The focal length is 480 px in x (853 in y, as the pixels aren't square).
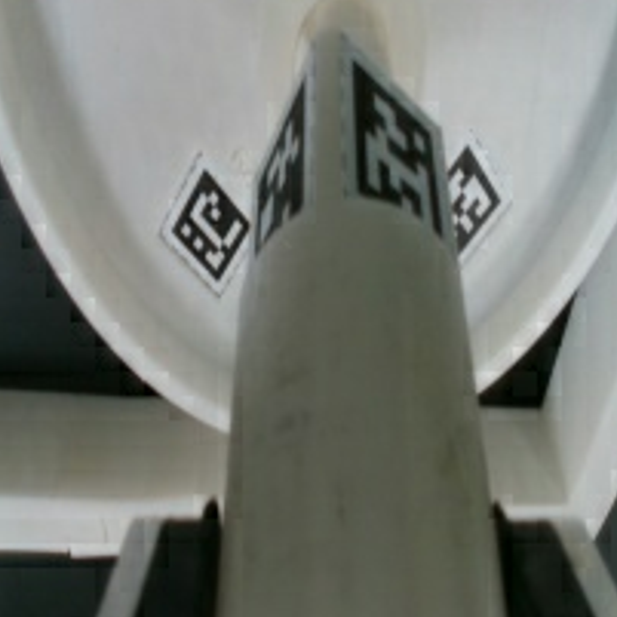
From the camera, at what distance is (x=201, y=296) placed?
0.593 feet

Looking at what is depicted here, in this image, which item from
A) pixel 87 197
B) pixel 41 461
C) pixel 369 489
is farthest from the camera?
pixel 41 461

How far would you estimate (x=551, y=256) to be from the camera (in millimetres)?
174

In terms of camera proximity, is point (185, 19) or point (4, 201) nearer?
point (185, 19)

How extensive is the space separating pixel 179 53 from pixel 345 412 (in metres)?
0.101

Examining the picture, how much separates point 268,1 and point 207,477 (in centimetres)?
10.3

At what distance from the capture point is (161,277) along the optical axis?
176mm

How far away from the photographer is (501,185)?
0.170m

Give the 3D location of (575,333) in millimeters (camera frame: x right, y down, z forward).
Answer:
(108, 6, 194)

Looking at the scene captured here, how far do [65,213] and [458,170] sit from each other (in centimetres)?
13.0

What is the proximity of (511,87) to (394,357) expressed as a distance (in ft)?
0.352

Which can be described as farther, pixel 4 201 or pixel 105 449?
pixel 105 449

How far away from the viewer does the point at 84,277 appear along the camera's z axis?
16.0cm

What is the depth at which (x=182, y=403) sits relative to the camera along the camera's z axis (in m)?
0.183

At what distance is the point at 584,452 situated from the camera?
19.0 centimetres

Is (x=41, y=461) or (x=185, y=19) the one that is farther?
(x=41, y=461)

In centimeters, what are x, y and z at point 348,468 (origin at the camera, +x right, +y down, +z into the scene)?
(0.6, 1.2, 6.7)

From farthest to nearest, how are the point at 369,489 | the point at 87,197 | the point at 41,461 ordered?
1. the point at 41,461
2. the point at 87,197
3. the point at 369,489

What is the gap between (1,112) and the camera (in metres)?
0.143

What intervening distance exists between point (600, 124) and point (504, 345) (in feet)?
0.175

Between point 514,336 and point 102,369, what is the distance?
0.160 meters

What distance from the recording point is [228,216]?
16.8 centimetres

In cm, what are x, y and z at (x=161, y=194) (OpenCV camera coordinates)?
(-4.9, -2.1, 16.4)
